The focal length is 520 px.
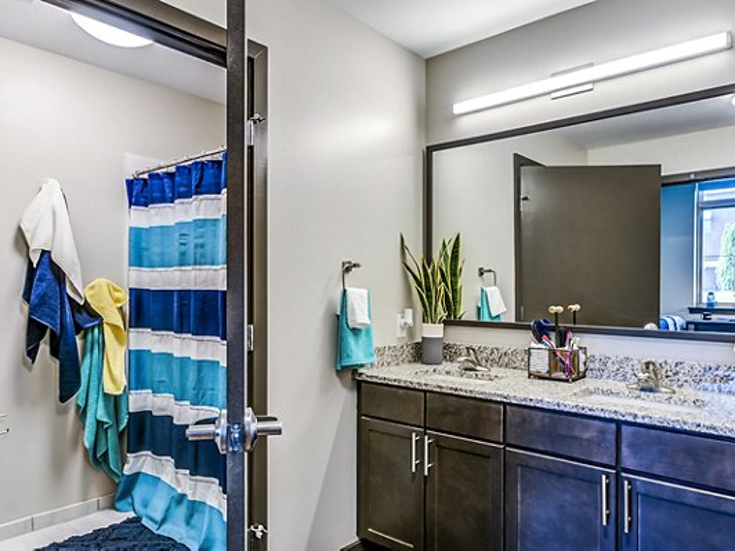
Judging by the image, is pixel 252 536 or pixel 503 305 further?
pixel 503 305

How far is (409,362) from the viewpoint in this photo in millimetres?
2758

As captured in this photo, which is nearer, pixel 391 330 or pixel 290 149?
pixel 290 149

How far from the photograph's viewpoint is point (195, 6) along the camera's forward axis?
184 cm

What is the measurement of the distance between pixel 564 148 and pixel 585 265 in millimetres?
568

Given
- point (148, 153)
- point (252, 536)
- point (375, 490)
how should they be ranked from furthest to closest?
point (148, 153) > point (375, 490) > point (252, 536)

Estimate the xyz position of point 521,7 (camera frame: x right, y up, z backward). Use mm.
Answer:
(714, 1244, -2407)

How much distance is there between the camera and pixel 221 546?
2.23 meters

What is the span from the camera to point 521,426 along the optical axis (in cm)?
195

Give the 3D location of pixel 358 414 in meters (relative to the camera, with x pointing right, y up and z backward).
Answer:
(-0.04, -0.67, -2.47)

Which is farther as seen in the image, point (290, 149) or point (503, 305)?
point (503, 305)

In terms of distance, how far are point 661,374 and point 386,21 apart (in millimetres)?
2028

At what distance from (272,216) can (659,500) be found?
1691 millimetres

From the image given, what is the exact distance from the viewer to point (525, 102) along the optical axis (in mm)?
2580

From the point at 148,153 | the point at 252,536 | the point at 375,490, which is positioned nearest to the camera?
the point at 252,536

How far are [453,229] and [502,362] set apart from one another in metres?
0.75

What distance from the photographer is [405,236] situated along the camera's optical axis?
9.16 ft

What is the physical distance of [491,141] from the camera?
8.81ft

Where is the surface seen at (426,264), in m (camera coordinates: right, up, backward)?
(0.33, 0.06, -2.87)

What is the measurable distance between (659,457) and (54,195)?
2866 mm

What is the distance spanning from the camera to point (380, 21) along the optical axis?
2.52 m

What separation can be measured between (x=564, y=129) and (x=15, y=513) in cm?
326

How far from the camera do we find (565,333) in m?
2.37
